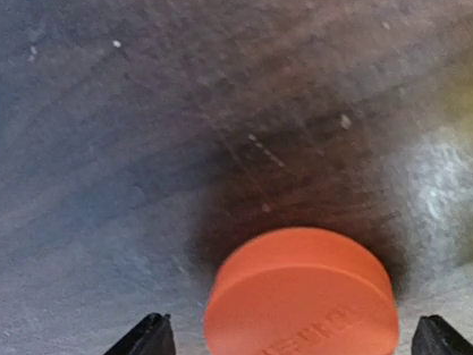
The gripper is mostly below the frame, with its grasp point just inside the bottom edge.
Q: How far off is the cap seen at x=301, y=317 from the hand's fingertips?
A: 1.3 centimetres
